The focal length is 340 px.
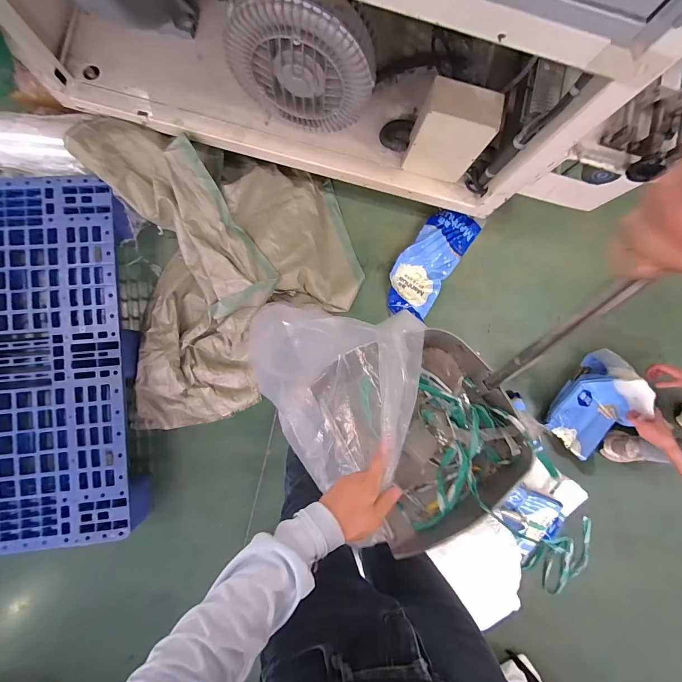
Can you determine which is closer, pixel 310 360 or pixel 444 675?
pixel 444 675

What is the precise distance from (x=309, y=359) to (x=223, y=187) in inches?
28.98

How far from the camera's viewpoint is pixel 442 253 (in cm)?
124.8

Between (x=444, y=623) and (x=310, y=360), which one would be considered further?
(x=310, y=360)

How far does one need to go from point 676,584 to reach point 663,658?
29.7 centimetres

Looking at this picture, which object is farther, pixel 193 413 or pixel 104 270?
pixel 193 413

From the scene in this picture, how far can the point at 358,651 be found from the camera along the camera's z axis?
389 millimetres

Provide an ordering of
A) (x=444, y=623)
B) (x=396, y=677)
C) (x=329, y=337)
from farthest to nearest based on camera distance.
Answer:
(x=329, y=337) → (x=444, y=623) → (x=396, y=677)

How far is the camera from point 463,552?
43.04 inches

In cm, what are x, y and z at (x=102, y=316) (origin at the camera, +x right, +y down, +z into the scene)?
(-70.9, -7.2, 102.0)

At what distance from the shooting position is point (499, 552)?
110.2 cm

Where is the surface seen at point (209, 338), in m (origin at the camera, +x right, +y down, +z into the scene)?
(-0.445, -0.009, 1.164)

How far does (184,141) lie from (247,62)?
1.005 feet

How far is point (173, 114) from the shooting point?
99.9 centimetres

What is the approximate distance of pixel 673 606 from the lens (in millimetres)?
1358

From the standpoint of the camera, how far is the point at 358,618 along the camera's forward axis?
455mm

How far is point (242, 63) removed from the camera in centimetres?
83.1

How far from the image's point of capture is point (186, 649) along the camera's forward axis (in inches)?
11.95

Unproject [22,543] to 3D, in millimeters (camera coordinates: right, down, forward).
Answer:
(-884, 563, 953)

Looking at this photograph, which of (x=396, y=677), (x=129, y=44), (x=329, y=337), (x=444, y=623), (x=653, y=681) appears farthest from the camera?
(x=653, y=681)

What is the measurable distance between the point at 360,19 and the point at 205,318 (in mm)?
893

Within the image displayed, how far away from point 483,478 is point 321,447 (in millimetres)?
262

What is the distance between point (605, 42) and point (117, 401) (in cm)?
133.6
